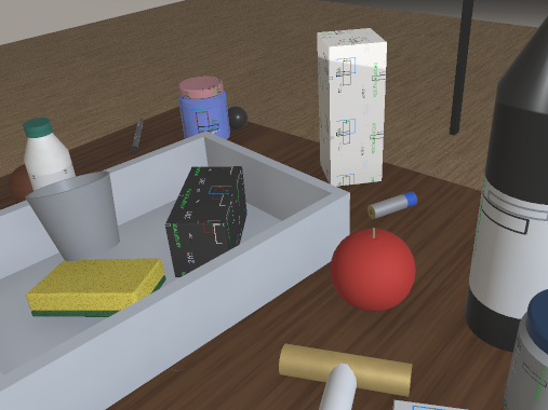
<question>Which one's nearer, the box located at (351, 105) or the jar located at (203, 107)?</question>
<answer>The box.</answer>
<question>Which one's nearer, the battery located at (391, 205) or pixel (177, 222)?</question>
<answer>Pixel (177, 222).</answer>
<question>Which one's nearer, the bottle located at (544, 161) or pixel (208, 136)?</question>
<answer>The bottle located at (544, 161).</answer>
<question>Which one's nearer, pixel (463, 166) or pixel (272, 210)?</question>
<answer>Pixel (272, 210).</answer>
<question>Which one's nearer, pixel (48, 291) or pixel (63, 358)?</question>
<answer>Pixel (63, 358).</answer>
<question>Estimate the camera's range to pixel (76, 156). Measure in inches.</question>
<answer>36.2 inches.</answer>
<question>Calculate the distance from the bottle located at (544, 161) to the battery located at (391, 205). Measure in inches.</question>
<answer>11.9 inches.</answer>
